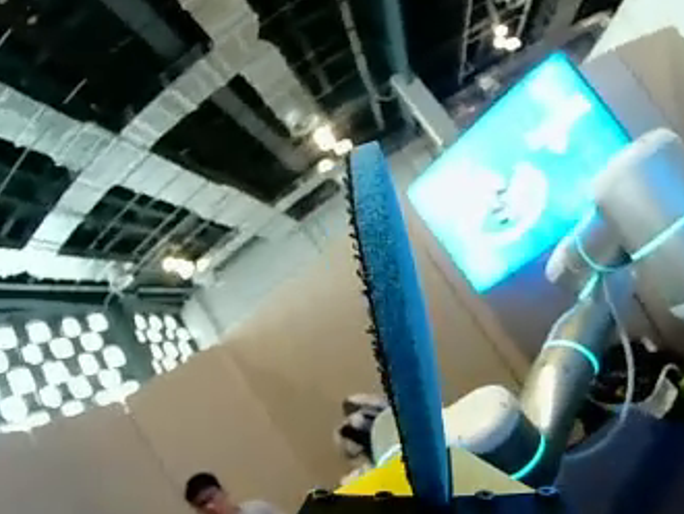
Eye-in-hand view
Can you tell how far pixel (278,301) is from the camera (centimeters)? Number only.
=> 275.5
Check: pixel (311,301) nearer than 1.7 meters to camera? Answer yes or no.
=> No
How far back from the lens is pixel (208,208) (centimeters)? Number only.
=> 626.0
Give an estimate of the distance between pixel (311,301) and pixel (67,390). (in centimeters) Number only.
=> 461.5
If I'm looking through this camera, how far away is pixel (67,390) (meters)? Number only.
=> 4.999
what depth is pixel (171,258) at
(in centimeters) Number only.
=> 722.6
